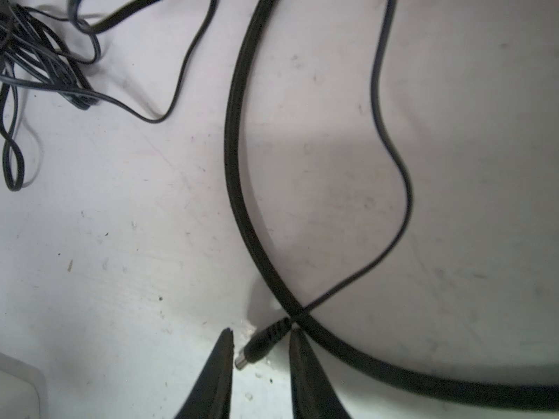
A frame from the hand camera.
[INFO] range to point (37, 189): 0.138 metres
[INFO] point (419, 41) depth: 0.087 metres
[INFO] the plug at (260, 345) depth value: 0.102 metres
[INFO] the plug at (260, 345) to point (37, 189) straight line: 0.164 metres
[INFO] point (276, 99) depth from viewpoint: 0.100 metres
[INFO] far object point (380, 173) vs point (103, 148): point (103, 148)
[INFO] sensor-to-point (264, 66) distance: 0.100 metres
